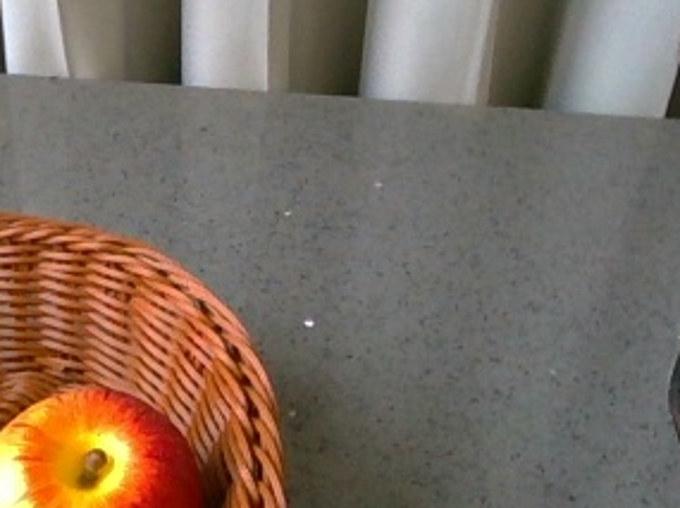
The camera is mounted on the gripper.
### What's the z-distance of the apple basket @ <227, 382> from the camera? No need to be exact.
339 millimeters

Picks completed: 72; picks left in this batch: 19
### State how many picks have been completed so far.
72 picks have been completed so far.

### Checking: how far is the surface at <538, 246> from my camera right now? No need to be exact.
551 millimeters

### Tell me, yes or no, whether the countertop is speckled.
Yes, it is speckled.

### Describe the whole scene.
A brown wicker basket holding a red and yellow apple sits at the lower left of a grey speckled surface. Pale, curtain-like folds run along the top behind the surface, and the edge of a dark object shows at the far right.

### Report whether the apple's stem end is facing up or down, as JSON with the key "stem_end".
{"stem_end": "up"}

